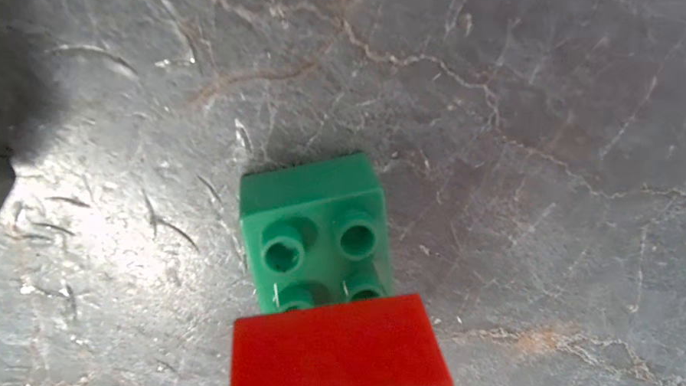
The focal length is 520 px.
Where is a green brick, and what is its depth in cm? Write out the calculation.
Position in the image: (312, 213)
Opposite edges: (245, 244), (385, 222)
Size in pixels = sqrt((385 - 245)**2 + (244 - 222)**2) = 142 px
Physical size ~ 3.1 cm
Depth = focal length * physical size / size in pixels = 520 * 3.1 / 142 = 11.4 cm
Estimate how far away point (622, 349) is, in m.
0.17
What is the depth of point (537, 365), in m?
0.17
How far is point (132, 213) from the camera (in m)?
0.12
